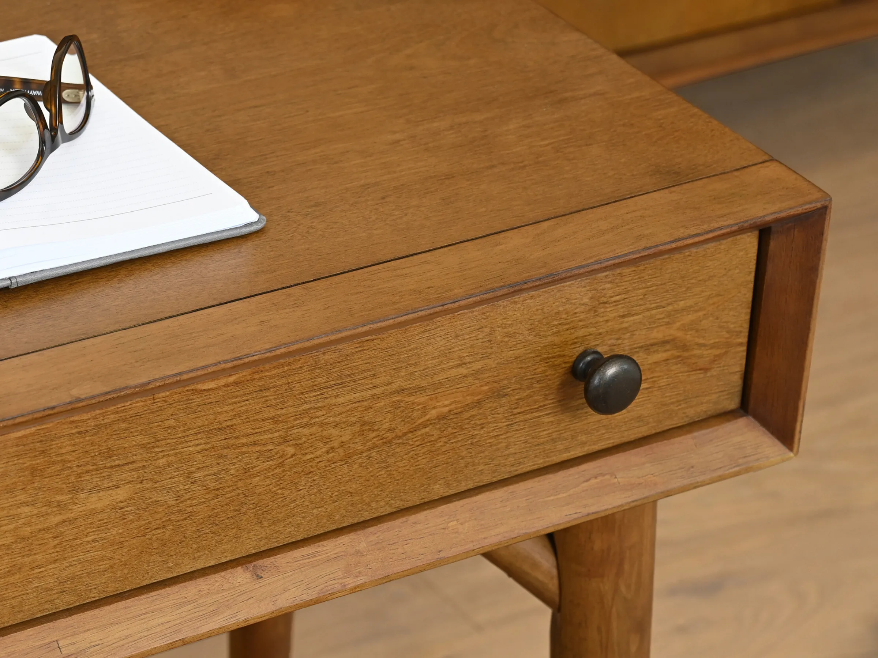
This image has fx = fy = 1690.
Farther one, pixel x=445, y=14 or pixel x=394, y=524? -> pixel x=445, y=14
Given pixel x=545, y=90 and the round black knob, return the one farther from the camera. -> pixel x=545, y=90
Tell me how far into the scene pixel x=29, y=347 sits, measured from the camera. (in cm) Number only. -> 70.4
